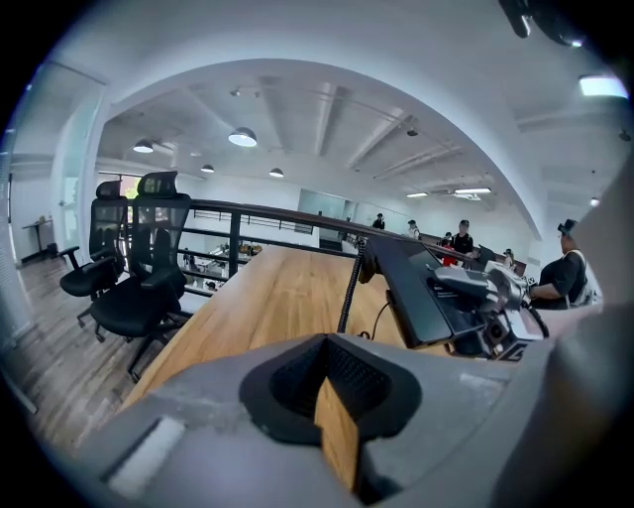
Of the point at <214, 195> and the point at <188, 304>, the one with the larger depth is the point at <214, 195>.
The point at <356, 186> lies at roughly 18.9 ft from the camera.
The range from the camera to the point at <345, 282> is 2.0 ft.
